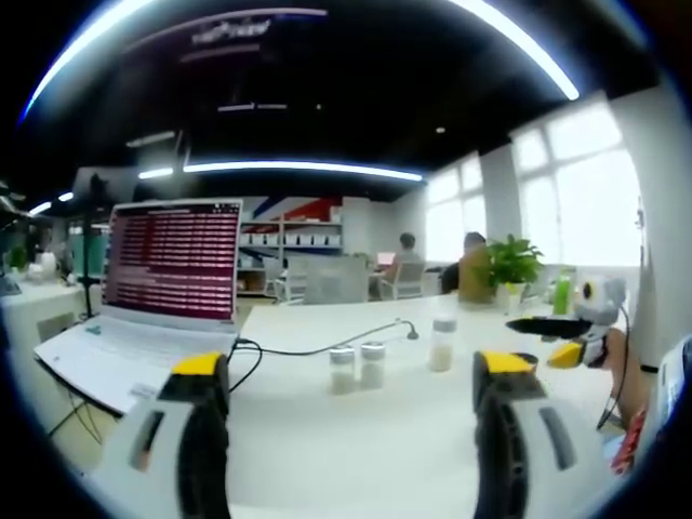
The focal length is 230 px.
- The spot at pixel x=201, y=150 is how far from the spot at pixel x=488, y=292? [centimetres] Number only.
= 408.6
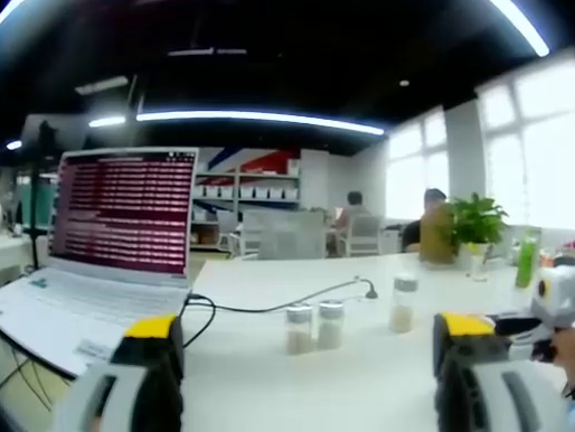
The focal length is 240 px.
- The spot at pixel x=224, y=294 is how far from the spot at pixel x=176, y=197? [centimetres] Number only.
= 39.2
